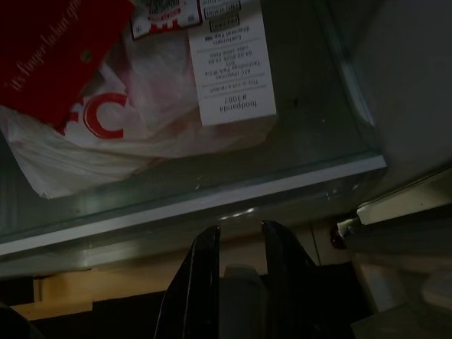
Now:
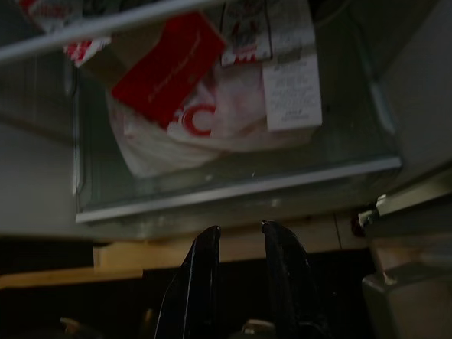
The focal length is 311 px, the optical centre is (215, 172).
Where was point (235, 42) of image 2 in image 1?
[153, 6]
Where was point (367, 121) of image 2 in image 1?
[340, 112]
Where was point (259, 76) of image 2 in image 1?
[186, 51]
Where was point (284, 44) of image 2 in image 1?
[218, 3]
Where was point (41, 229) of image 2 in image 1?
out of view
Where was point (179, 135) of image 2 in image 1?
[83, 139]
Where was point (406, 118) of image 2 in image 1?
[389, 105]
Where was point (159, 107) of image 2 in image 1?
[42, 99]
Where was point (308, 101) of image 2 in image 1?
[255, 82]
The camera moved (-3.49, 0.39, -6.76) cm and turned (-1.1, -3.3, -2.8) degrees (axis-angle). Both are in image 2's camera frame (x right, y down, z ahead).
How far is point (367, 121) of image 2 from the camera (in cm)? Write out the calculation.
In image 1: (340, 112)
Lens distortion: small
With the camera's turn undone = (340, 112) rotated by (1.1, 3.3, 2.8) degrees = (365, 111)
Disparity in y = 111 − 121 = -10 px
Pixels from centre = 111 − 172 = -61 px
Depth = (focal length × move down − pixels from centre × move ahead) ÷ disparity = (311 × 0.39 − (-61) × (-6.76)) ÷ (-10) = (121.29 − 412.36) ÷ (-10) = -291.07 ÷ (-10) = 29.1 cm
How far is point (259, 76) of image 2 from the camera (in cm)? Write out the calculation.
In image 1: (186, 51)
Lens distortion: small
With the camera's turn undone = (186, 51) rotated by (1.1, 3.3, 2.8) degrees = (210, 44)
Disparity in x = 210 − 259 = -49 px
Pixels from centre = 210 − 215 = -5 px
Depth = (focal length × move right − pixels from centre × move ahead) ÷ disparity = (311 × (-3.49) − (-5) × (-6.76)) ÷ (-49) = (-1085.39 − 33.8) ÷ (-49) = -1119.19 ÷ (-49) = 22.8 cm
